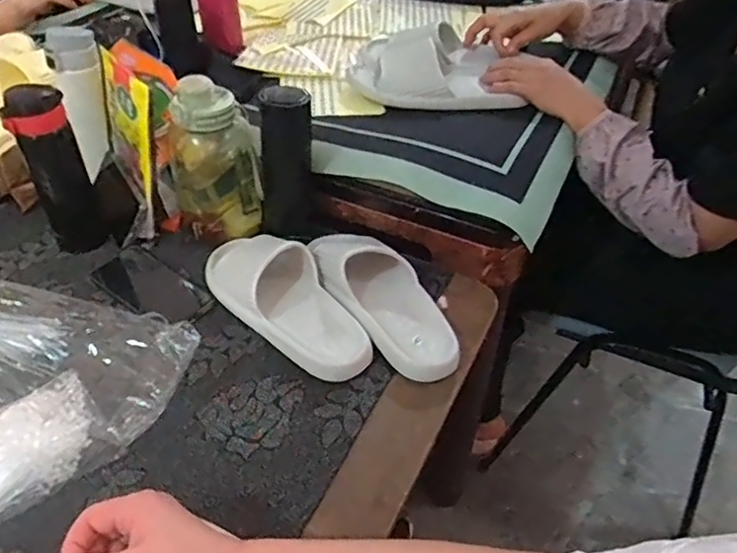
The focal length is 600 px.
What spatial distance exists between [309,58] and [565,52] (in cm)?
45.2

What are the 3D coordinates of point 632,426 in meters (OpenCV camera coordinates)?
(0.606, 0.343, 1.367)

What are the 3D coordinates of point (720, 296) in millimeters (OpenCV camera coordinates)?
(524, 30, 887)

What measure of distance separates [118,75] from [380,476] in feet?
1.933

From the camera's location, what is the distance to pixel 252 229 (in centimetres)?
82.9

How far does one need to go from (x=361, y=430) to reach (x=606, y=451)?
36.20 inches

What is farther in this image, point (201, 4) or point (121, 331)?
point (201, 4)

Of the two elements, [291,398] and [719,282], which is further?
[719,282]

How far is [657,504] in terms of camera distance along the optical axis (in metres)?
1.239

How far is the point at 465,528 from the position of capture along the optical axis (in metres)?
1.188

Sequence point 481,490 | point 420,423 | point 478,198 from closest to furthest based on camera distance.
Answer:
point 420,423 → point 478,198 → point 481,490

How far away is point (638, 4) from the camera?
974 millimetres

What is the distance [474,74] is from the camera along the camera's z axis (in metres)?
0.923

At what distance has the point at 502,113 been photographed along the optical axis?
2.847 ft

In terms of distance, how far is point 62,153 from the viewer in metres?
0.720

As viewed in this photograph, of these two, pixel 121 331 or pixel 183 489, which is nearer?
pixel 183 489

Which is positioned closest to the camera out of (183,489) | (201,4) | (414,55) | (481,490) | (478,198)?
(183,489)

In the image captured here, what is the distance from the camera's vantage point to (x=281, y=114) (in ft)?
2.415

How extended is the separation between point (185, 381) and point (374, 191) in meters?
0.328

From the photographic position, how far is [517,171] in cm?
76.4

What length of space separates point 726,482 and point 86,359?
50.98 inches

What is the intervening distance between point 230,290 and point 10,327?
0.255 meters

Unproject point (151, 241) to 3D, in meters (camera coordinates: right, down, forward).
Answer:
(-0.302, -0.049, 0.830)
